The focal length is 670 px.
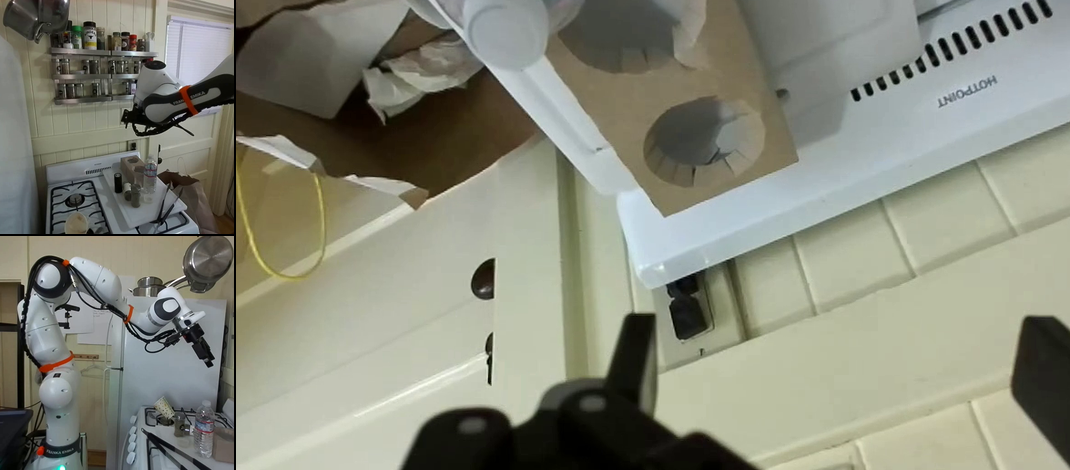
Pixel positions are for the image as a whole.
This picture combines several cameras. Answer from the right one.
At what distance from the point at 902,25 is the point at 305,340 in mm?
1013

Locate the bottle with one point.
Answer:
(507,14)

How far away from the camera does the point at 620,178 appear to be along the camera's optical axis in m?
0.569

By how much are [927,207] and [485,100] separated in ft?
1.605

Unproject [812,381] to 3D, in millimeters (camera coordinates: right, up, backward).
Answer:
(122, -112, -494)

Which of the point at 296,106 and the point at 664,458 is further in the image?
the point at 296,106

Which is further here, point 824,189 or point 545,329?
point 545,329

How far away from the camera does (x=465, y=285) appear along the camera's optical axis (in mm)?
949

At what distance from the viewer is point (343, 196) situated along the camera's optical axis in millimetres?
1300

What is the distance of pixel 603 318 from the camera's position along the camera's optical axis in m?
0.657

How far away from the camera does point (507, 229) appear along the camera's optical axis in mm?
774

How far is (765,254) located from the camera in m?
0.594

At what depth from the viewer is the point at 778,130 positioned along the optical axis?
446mm

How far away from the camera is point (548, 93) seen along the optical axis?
50.0 cm

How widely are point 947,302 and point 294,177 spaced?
1392 mm

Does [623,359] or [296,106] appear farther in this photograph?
[296,106]

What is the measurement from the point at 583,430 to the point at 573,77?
0.314 metres

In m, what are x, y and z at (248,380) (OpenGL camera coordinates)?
(-0.654, -0.238, -1.135)
